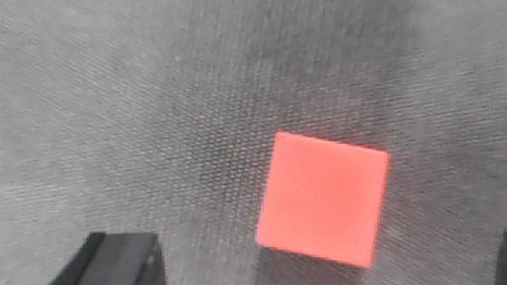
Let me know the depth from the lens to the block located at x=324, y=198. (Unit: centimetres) ~18 centimetres
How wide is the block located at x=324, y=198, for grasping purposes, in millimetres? ~35 millimetres
